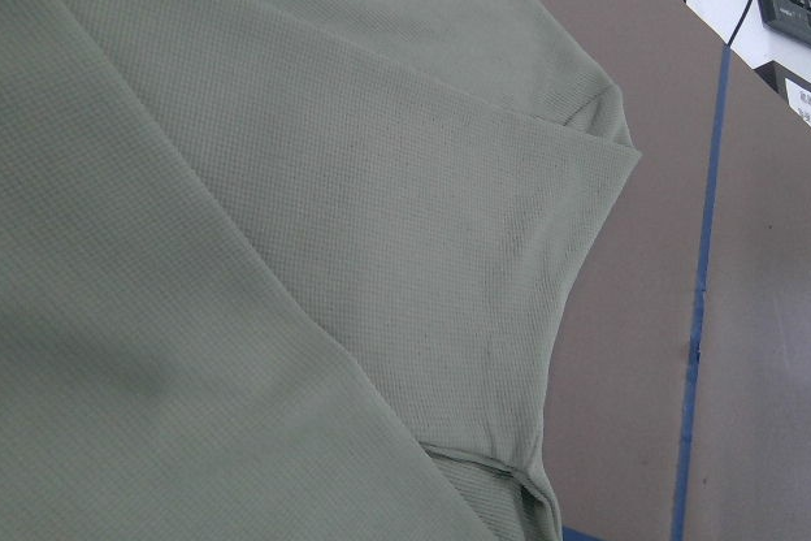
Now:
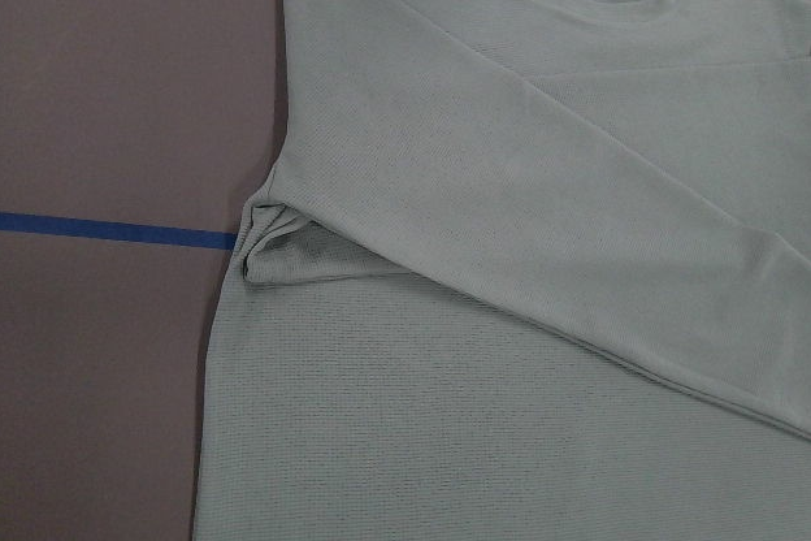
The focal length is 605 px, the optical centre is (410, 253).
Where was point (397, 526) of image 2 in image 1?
out of view
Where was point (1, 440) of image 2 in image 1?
out of view
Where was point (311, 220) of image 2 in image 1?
out of view
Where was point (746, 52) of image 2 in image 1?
[469, 79]
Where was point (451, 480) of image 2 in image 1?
out of view
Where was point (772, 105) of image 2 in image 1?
[475, 168]
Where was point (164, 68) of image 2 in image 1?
out of view
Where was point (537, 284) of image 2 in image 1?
out of view
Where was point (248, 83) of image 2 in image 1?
out of view
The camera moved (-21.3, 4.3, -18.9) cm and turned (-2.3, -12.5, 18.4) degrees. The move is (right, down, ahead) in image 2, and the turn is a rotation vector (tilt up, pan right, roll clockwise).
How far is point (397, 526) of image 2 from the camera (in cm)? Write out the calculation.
In image 1: out of view, so can't triangulate
Depth by eye ≈ 32.6 cm
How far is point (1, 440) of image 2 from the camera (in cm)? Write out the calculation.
In image 1: out of view, so can't triangulate
Depth by eye ≈ 29.2 cm
